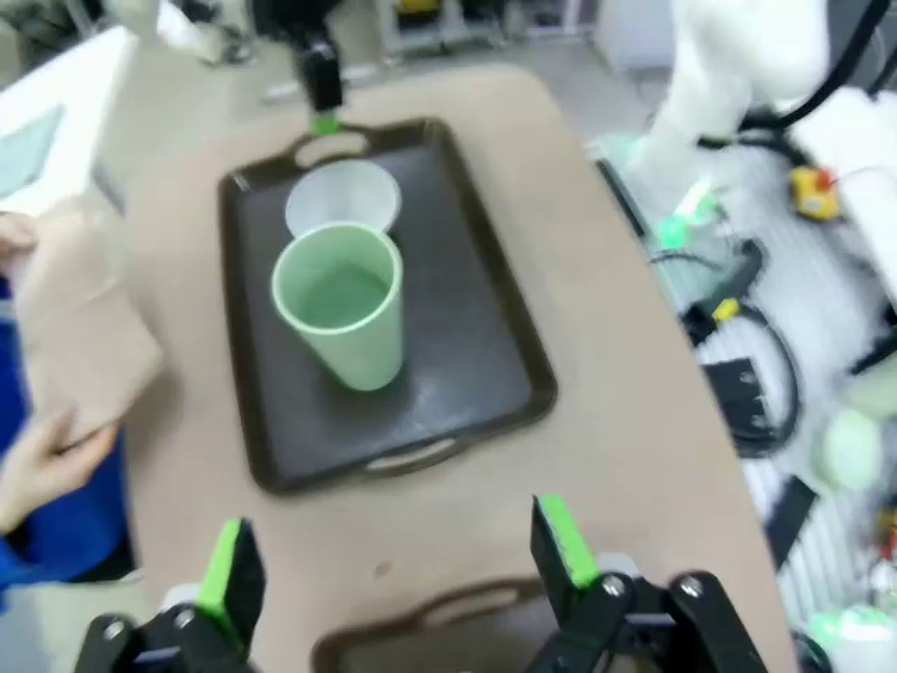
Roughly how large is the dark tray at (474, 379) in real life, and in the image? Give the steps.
Actual span ~ 28.5 cm
Edge pixels: (230, 332), (511, 271)
Span in pixels = sqrt((511 - 230)**2 + (332 - 271)**2) = 288 px
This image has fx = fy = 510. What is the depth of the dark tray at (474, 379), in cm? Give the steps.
Distance from the camera = focal length * actual span / span in pixels = 510 * 28.5 / 288 = 50.5 cm
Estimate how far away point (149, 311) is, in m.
0.513
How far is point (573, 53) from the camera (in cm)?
197.9
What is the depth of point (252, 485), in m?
0.440
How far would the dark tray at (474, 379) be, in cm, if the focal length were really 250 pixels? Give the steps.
Distance from the camera = focal length * actual span / span in pixels = 250 * 28.5 / 288 = 24.7 cm
